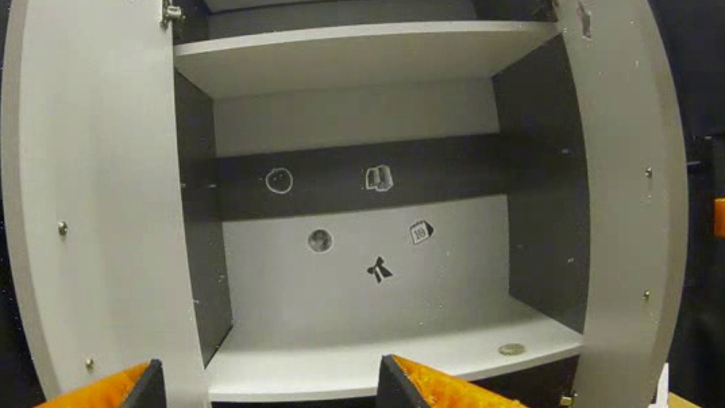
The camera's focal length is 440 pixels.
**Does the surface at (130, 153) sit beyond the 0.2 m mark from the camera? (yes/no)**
yes

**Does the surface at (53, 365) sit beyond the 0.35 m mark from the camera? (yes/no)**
no

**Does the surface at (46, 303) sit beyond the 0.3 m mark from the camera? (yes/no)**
no

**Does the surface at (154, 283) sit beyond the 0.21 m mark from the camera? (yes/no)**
yes

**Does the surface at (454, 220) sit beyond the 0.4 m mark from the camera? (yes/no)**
yes

